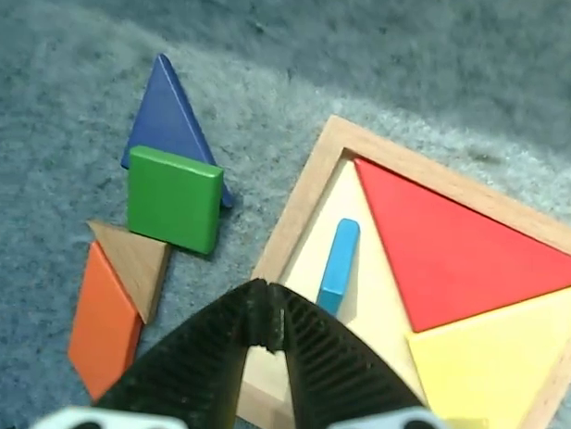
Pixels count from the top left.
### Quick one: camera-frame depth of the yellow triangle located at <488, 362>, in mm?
About 149 mm

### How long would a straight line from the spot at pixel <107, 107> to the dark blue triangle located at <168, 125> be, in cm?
About 3 cm

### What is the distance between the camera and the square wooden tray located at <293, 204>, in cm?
About 16 cm

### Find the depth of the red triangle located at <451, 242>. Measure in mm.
About 149 mm

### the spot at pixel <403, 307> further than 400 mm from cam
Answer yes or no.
No

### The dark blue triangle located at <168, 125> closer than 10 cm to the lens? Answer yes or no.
No

